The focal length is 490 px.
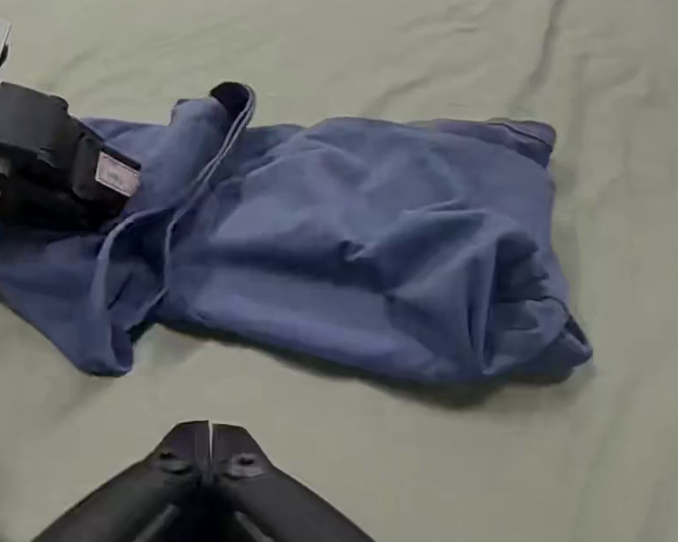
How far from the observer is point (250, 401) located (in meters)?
0.193

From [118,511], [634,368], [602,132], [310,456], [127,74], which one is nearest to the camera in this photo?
[118,511]

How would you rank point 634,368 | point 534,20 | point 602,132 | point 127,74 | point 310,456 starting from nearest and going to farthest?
point 310,456
point 634,368
point 602,132
point 127,74
point 534,20

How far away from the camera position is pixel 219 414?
0.615 ft

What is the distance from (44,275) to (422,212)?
0.585 ft

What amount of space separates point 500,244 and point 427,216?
3.2 centimetres

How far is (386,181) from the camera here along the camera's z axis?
0.759ft

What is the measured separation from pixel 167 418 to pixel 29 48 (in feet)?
1.995

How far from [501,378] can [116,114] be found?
0.346m

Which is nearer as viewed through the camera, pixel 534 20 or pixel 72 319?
pixel 72 319

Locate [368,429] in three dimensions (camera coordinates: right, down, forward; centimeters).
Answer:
(1.3, 6.1, 18.6)

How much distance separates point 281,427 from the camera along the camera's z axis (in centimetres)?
18.5

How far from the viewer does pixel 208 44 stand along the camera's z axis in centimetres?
46.2

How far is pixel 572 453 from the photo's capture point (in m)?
0.179

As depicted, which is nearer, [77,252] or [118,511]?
[118,511]

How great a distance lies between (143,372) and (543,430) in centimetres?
16.7

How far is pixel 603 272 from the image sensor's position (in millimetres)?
246

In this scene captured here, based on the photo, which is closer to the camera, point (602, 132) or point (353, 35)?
point (602, 132)

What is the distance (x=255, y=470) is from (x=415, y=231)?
0.129 m

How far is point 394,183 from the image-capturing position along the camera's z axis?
0.755 ft

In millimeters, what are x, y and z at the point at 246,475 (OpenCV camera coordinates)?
(-16, 38, 87)

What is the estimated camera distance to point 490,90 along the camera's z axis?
1.231 ft

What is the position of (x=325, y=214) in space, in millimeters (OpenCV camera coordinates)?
(-6, -24, 215)
